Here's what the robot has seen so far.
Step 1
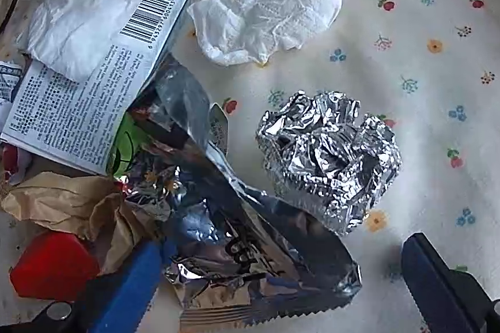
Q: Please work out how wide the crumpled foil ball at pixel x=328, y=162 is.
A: 1.7 in.
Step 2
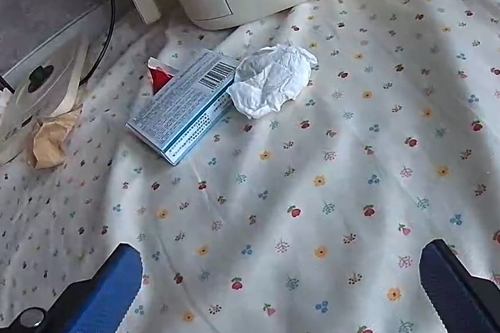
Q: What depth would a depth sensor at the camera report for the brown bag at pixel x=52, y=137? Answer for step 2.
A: 12.7 in.
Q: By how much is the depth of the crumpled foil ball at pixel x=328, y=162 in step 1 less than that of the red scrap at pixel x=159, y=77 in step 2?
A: 9.3 in.
